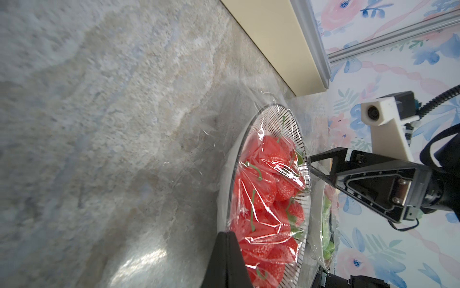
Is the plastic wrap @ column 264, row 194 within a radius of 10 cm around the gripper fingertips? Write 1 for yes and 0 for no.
1
